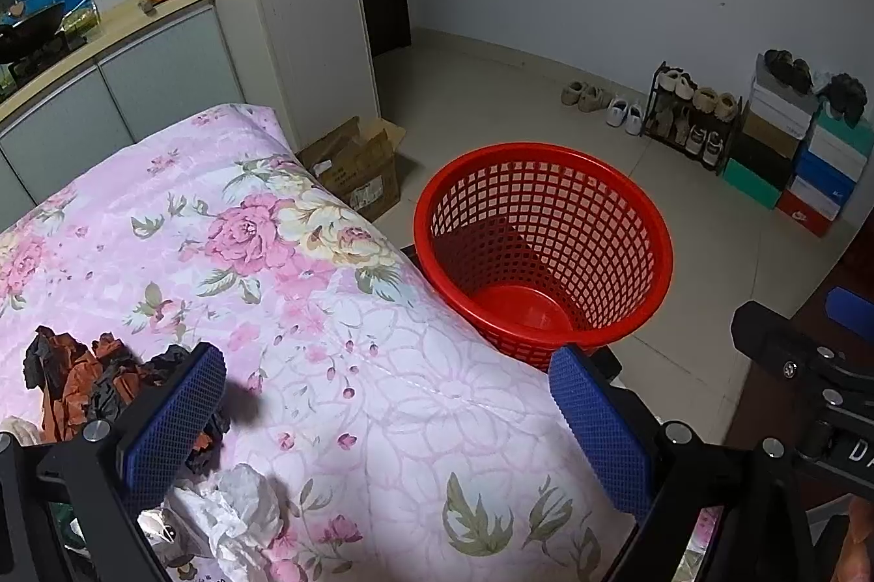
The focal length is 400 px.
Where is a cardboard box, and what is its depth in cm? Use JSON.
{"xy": [353, 161], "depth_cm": 109.5}
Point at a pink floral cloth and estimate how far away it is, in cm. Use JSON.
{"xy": [447, 514], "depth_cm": 15.0}
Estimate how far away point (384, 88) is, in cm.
190.5
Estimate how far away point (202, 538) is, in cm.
13.3
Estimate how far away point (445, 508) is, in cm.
15.2
